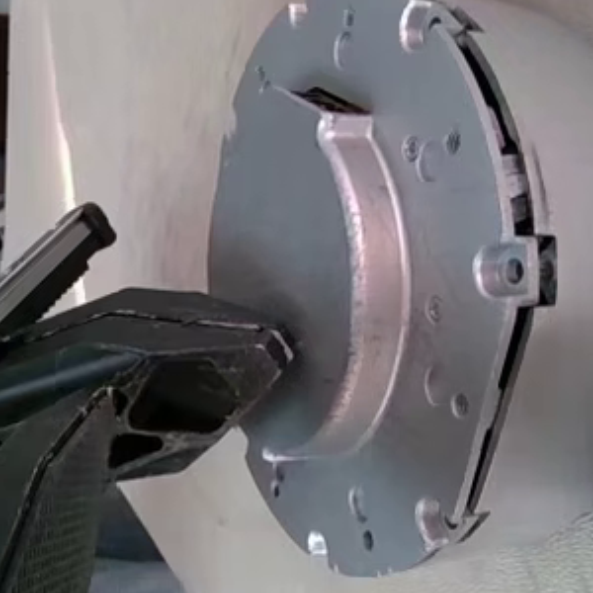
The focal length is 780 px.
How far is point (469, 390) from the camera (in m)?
0.09
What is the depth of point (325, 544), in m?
0.12
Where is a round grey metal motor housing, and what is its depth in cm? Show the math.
Location: (439, 202)
Endpoints: (441, 2), (441, 550)
Size in the image = 550 - 2 = 548 px
True size ≈ 6.7 cm
Distance = focal length * true size / size in the image = 780 * 6.7 / 548 = 9.5 cm
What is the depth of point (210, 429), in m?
0.12
